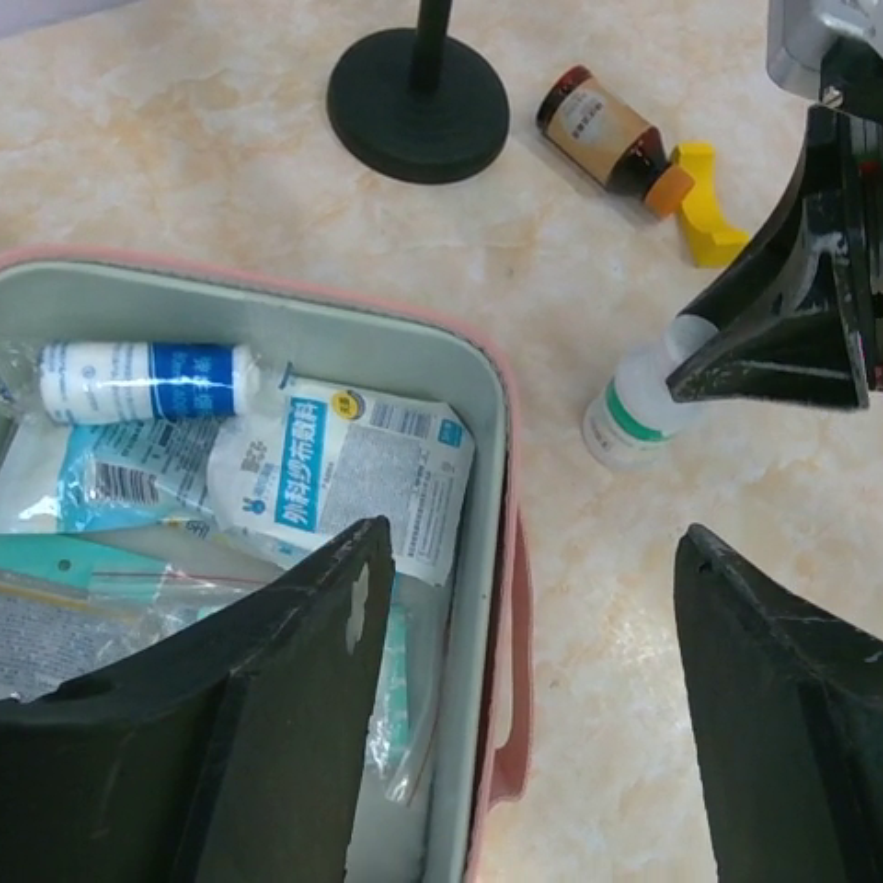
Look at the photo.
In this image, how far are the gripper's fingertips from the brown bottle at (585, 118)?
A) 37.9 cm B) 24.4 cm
A
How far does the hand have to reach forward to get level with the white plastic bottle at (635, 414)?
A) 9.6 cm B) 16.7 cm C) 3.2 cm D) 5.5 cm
B
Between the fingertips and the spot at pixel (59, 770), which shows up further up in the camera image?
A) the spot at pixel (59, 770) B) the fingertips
B
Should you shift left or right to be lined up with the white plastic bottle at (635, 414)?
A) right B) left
A
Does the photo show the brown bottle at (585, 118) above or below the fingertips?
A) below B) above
B
